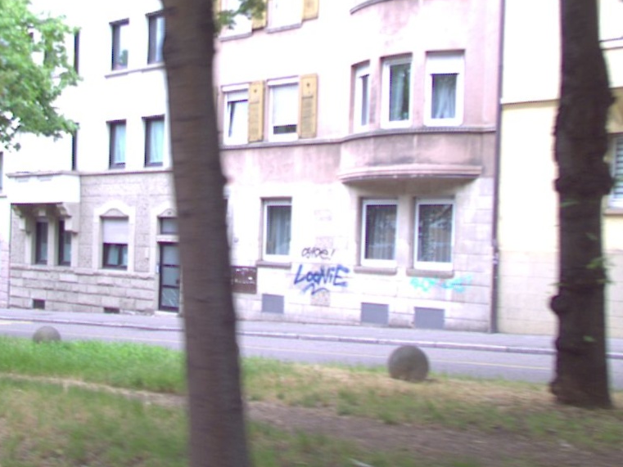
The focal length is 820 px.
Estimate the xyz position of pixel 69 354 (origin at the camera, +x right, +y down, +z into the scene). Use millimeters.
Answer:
(-3602, 1751, 11800)

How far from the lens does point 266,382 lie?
347 inches

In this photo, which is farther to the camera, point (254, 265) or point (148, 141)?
point (148, 141)

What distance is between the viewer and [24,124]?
15.0 meters

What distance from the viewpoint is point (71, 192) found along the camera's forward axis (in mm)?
27098

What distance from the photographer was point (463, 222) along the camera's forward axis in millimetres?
24748

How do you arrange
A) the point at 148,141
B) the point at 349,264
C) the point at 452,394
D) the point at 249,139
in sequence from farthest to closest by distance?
the point at 148,141, the point at 249,139, the point at 349,264, the point at 452,394

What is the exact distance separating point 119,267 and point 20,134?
1165cm

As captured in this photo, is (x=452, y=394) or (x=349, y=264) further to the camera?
(x=349, y=264)

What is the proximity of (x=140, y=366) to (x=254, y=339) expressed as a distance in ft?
30.5

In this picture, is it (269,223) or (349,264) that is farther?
(269,223)

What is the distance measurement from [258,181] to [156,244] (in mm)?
4456

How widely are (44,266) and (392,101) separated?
49.7 feet

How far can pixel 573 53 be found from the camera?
7.72m

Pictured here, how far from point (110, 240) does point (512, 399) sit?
20494 mm

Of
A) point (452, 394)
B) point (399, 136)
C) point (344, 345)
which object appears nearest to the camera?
point (452, 394)

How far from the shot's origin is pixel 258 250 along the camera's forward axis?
75.0 ft

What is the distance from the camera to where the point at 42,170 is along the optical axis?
27.4 meters

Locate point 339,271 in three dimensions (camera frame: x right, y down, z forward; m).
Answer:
(0.67, 0.97, 21.26)

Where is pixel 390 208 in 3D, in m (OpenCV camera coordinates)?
(1.94, -0.61, 21.21)

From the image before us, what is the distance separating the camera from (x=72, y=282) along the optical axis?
2741 centimetres

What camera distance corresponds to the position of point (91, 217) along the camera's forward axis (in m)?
27.0

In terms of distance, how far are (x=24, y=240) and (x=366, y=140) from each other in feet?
49.4
